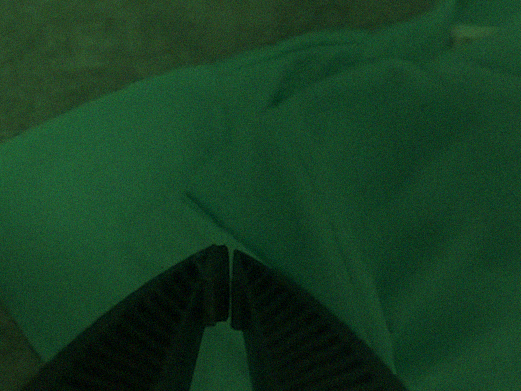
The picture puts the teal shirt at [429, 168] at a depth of 5.6 in.
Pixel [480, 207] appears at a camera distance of 5.6 in.
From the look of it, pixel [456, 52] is 5.4 in from the camera.
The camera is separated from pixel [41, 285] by 6.7 in.
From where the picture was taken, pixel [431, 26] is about 5.5 in away.
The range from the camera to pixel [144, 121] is 6.0 in.
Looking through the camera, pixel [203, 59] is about 6.0 in away.
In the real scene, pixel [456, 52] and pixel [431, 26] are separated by 0.4 in, point to point.
